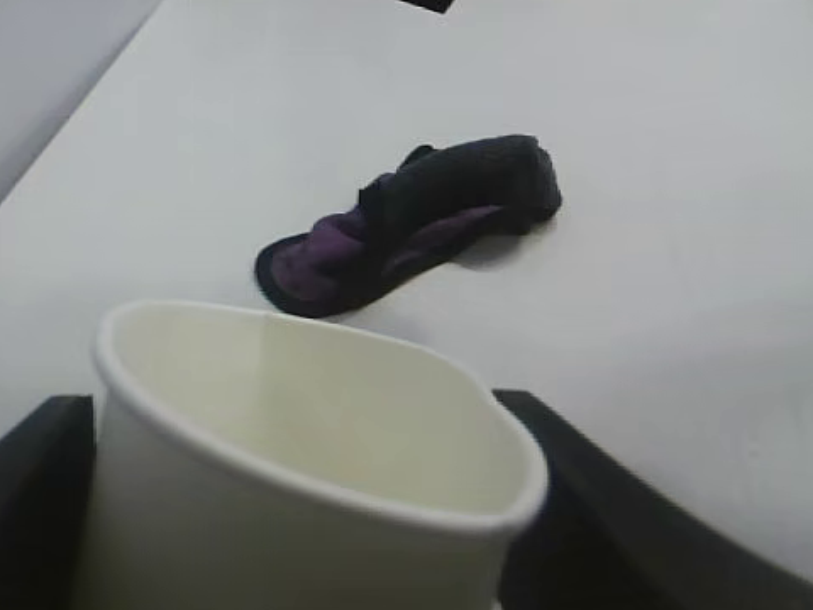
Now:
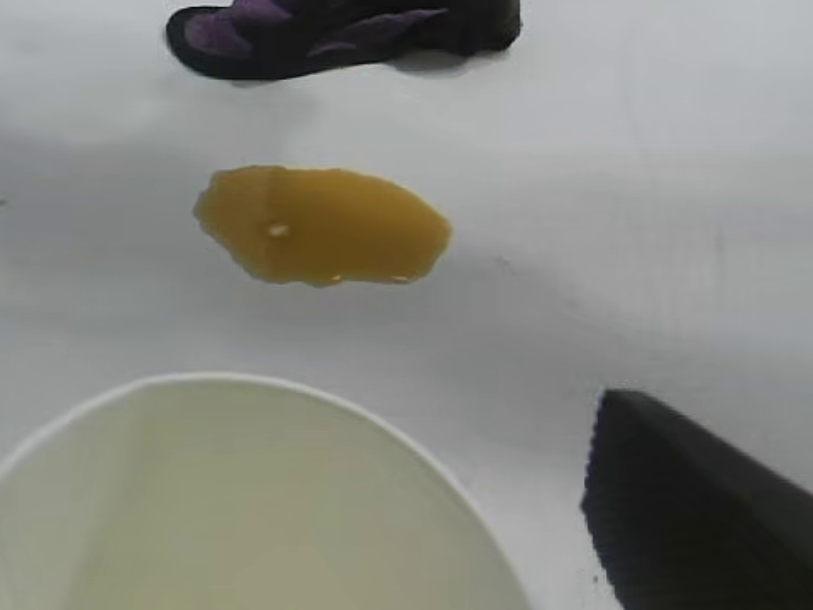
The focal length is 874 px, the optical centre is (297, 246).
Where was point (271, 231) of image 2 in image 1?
hidden
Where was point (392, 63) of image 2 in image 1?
[456, 260]
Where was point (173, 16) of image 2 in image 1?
[258, 258]
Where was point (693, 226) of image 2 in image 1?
[762, 380]
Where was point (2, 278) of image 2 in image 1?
hidden
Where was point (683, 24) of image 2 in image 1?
[702, 139]
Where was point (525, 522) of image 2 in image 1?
out of view
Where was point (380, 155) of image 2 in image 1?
[471, 368]
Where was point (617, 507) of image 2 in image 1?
on the gripper
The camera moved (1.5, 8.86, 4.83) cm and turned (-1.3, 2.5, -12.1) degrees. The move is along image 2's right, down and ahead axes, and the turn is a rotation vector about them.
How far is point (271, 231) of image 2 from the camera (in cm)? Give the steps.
Match in image 1: hidden, so can't triangulate
Depth ≈ 27.6 cm
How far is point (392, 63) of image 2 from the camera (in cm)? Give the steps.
Match in image 1: (456, 260)
Lens distortion: small
Corrected for the turn = (456, 260) rotated by (1.3, -2.5, 12.1) degrees = (413, 269)
Parallax in y = 269 - 63 = 206 px
Pixels from centre = 269 - 246 = 23 px
Depth = (focal length * move down - pixels from centre * move ahead) / parallax = (874 * 8.86 - 23 * 4.83) / 206 = (7743.64 - 111.09) / 206 = 7632.55 / 206 = 37.1 cm
